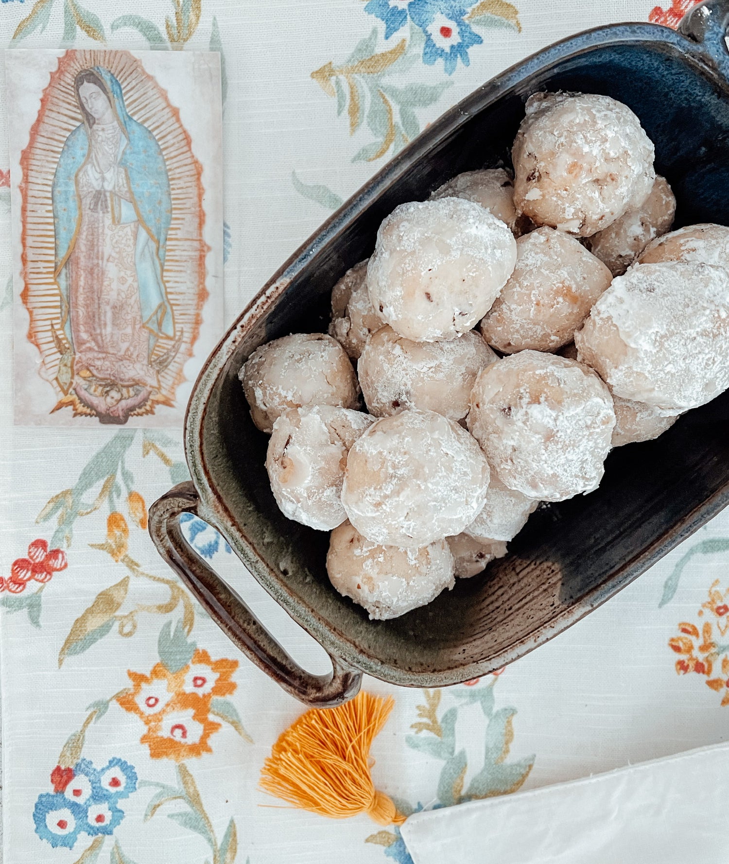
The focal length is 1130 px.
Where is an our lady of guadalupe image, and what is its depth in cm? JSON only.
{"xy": [112, 240], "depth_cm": 33.7}
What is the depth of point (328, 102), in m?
0.33
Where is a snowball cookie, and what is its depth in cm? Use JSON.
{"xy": [542, 423], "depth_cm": 25.4}
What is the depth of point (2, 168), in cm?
33.6
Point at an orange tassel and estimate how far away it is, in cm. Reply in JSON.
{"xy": [332, 762], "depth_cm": 34.0}
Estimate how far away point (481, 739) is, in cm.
34.6
